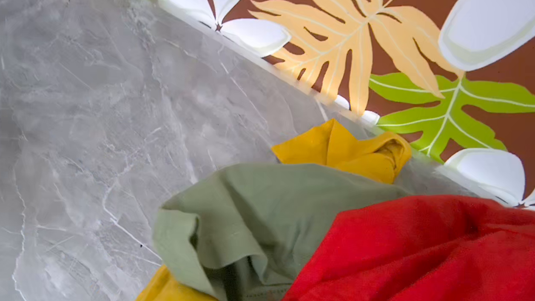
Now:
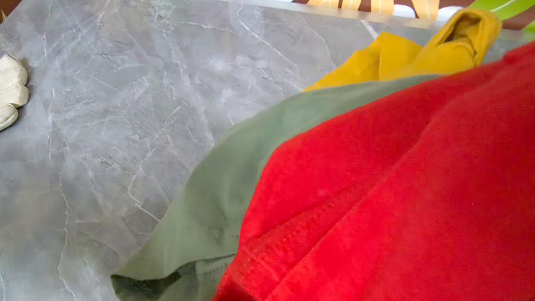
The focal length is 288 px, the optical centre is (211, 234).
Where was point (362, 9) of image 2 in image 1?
[314, 88]
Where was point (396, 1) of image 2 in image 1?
[339, 93]
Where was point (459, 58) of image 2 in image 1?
[387, 168]
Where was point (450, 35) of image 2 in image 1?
[381, 147]
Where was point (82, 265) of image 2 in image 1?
[45, 276]
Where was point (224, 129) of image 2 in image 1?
[203, 163]
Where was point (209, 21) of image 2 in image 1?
[191, 49]
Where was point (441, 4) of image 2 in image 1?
[367, 107]
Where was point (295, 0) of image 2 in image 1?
[265, 58]
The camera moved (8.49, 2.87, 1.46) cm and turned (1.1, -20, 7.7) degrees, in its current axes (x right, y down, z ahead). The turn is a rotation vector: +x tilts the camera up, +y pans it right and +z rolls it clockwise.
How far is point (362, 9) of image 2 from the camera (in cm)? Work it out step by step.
In image 1: (314, 88)
Lens distortion: small, but non-square pixels can throw off triangulation
Depth ≈ 35.5 cm
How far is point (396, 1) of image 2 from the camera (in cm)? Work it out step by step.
In image 1: (339, 93)
Lens distortion: small, but non-square pixels can throw off triangulation
Depth ≈ 33.1 cm
